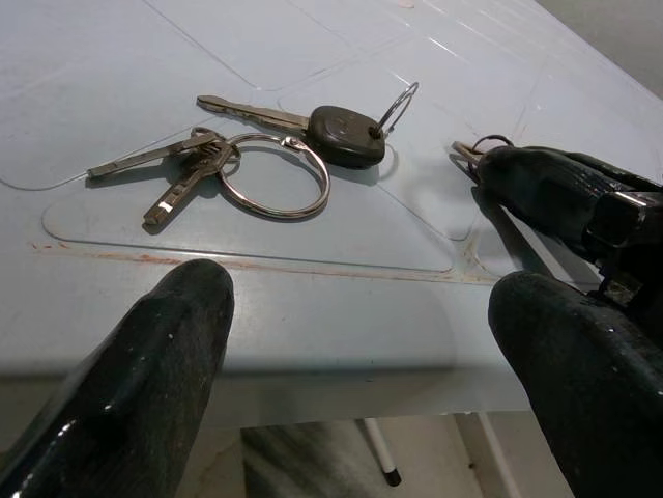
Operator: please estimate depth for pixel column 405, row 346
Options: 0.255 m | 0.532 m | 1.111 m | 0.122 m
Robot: 0.122 m
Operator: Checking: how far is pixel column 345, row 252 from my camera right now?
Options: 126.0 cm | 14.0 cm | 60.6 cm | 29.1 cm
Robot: 14.0 cm
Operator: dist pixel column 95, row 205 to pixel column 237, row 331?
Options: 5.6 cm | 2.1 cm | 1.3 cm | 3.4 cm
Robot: 5.6 cm
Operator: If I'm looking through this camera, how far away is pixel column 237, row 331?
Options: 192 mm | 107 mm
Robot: 107 mm
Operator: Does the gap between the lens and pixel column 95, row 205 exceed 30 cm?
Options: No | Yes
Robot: No
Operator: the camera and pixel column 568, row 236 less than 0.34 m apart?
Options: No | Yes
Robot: Yes
